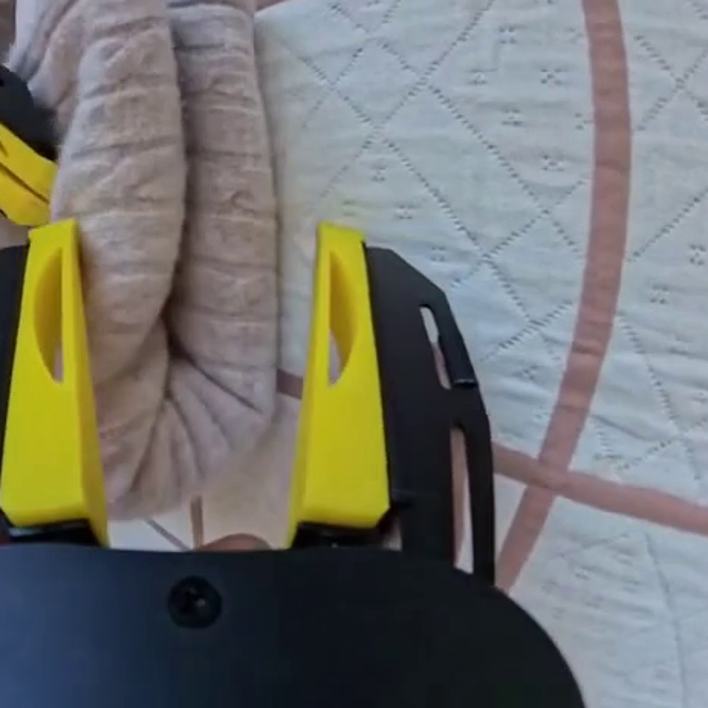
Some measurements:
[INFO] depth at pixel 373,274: 103 mm
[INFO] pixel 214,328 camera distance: 133 mm
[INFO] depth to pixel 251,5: 104 mm
